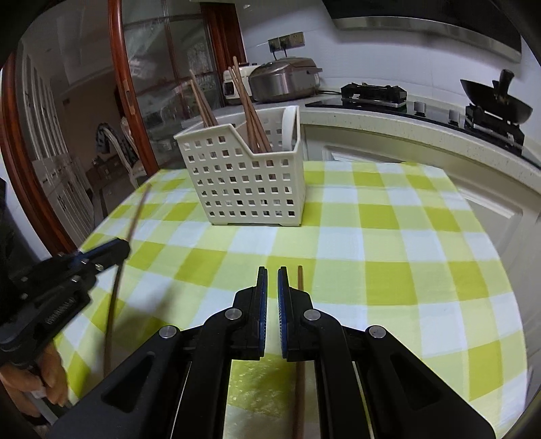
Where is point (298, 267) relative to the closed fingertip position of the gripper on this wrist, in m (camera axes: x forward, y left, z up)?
(0.102, -0.029, -0.013)

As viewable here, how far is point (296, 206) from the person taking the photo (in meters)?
0.26

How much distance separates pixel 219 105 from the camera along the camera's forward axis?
1.33m

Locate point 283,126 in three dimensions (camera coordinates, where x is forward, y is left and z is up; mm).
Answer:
(253, -15, 127)

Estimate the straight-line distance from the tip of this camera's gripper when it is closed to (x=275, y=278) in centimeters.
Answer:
9.8

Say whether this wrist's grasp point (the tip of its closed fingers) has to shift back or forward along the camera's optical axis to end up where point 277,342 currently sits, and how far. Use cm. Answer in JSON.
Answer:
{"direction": "forward", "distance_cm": 3.7}

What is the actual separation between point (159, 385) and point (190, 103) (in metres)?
1.48

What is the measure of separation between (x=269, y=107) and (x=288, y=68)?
0.713ft

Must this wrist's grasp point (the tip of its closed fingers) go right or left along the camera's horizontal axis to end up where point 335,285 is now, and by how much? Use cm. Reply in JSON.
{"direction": "right", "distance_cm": 6.5}

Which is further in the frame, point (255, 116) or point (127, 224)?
point (127, 224)

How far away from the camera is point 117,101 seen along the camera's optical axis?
3518 millimetres

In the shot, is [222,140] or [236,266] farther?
[236,266]

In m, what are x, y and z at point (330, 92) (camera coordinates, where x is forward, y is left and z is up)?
(0.892, -0.301, 0.673)

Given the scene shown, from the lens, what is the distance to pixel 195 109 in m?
1.19

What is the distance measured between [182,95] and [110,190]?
3.28 meters

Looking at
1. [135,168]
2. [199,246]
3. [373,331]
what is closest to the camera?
[373,331]

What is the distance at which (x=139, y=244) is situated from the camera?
1.030 feet

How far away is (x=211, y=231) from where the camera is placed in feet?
1.01

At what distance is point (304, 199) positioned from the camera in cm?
30.9

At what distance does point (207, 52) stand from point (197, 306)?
1.59 metres

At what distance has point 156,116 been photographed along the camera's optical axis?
1.00m

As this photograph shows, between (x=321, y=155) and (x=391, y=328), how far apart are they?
1.769 feet

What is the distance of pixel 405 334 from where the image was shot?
5.62 inches

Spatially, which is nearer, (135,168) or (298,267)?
(298,267)

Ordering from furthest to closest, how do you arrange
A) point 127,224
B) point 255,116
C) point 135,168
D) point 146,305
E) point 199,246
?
point 135,168 → point 127,224 → point 199,246 → point 255,116 → point 146,305

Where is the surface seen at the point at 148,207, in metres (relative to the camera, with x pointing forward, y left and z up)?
(0.418, 0.282, 0.036)

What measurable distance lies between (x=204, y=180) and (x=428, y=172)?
0.45 metres
